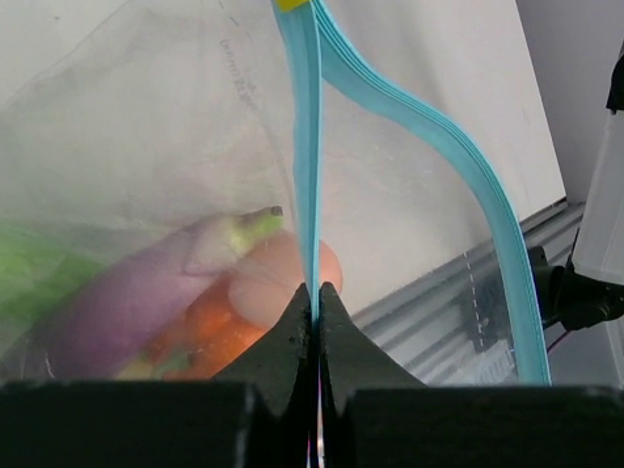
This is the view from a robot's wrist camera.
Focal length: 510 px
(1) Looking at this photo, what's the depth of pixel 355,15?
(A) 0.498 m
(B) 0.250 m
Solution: A
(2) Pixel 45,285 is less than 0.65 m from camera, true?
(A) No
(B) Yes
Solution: B
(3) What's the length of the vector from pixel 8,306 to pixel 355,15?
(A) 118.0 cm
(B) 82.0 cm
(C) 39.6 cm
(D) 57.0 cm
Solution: C
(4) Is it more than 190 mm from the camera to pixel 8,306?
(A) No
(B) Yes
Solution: B
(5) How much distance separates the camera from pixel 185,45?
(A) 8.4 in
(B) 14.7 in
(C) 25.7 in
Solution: B
